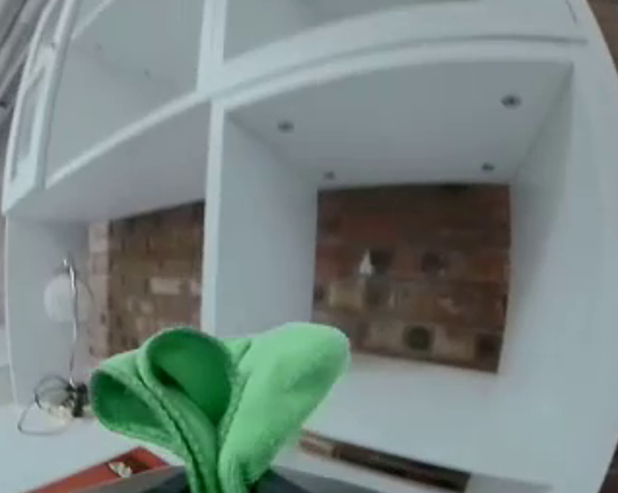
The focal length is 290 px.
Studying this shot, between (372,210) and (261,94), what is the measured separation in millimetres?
307

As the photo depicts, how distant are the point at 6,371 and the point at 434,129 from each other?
1.504m

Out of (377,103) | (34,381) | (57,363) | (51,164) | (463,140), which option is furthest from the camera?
(57,363)

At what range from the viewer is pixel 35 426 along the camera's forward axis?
1.258 feet

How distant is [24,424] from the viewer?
373mm

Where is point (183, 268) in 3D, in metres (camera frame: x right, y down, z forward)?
(-0.289, 0.044, 0.644)

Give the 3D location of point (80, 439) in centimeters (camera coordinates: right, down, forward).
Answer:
(-46.0, 38.6, 39.1)

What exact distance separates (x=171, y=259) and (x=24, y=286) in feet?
1.342

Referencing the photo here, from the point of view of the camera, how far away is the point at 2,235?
1.419 meters

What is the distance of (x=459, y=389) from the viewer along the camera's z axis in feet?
0.894

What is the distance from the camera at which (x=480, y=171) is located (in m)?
0.344

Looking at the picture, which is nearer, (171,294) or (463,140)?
(463,140)

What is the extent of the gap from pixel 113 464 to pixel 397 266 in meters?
0.565

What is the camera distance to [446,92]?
0.218 m

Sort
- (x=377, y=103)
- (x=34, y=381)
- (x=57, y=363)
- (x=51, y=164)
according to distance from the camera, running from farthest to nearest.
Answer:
1. (x=57, y=363)
2. (x=34, y=381)
3. (x=51, y=164)
4. (x=377, y=103)

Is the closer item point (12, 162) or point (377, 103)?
point (377, 103)

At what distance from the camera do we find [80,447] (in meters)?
0.368

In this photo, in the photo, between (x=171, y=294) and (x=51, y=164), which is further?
(x=171, y=294)

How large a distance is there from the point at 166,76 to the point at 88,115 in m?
0.215

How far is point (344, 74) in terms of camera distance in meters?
0.209

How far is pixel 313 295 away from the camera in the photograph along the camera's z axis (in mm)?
519

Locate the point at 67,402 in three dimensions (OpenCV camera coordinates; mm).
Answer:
(-599, 373, 497)
